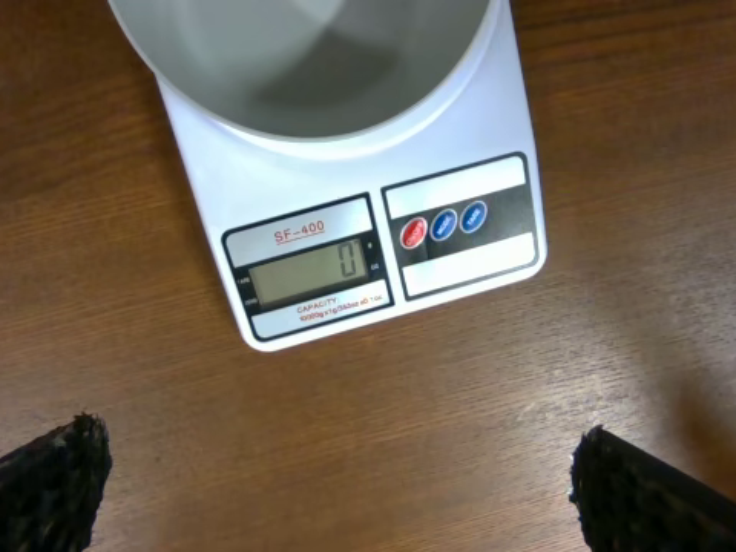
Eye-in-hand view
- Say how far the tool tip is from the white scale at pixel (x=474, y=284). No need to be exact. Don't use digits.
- Sixteen centimetres.
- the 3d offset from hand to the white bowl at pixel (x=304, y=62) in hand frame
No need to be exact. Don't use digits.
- Left by two centimetres; up by six centimetres; forward by fourteen centimetres.
